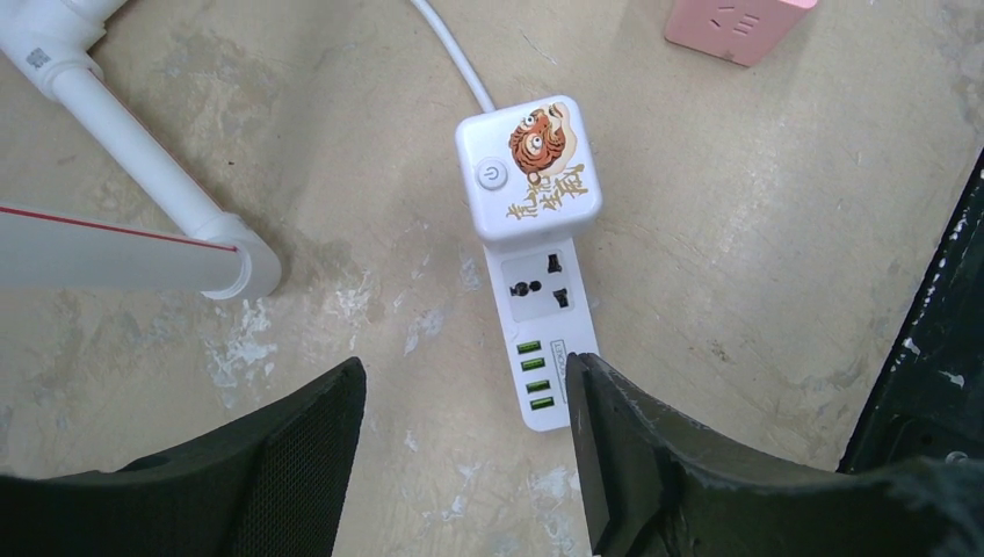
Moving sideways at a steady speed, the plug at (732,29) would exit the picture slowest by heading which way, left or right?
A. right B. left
B

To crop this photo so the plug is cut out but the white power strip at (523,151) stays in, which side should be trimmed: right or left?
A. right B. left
A

